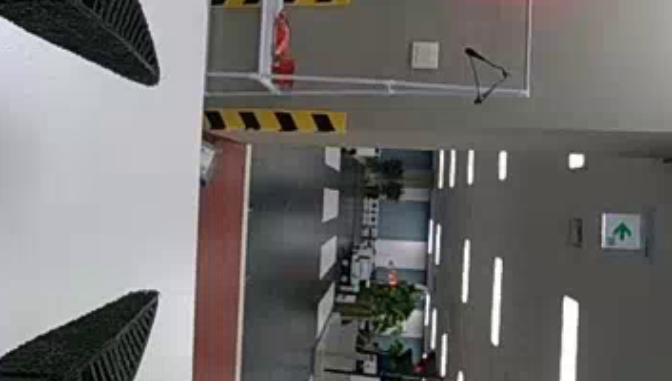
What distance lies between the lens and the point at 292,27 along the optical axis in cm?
204.4

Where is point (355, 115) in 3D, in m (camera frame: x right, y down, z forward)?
(0.090, -0.364, 1.994)

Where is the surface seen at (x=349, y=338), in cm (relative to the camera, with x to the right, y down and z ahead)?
(26.7, 302.6, 849.0)

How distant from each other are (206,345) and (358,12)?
6.980 feet

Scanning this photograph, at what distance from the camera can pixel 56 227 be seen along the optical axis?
0.861 ft

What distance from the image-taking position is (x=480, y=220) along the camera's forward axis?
7361mm

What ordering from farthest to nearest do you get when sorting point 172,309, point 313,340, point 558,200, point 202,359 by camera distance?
point 313,340 → point 558,200 → point 202,359 → point 172,309

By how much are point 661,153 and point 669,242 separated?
0.588 m

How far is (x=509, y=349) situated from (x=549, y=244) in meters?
1.874

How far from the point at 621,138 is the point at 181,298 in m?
2.204

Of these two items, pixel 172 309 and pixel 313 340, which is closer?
pixel 172 309

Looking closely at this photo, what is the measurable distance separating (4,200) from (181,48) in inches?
9.50

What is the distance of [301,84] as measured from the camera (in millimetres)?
1989

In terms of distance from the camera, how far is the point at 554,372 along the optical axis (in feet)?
12.970

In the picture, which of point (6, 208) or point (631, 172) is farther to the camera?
point (631, 172)

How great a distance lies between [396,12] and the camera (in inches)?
78.00

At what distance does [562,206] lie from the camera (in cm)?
401.7

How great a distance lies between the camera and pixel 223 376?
2800 millimetres

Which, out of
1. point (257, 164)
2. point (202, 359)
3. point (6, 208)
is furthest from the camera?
point (257, 164)

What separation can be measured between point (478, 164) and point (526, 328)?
351.8 centimetres

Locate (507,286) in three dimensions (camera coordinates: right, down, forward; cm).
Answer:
(230.0, 129.2, 561.9)

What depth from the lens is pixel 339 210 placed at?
8575mm

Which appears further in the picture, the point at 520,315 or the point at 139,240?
the point at 520,315
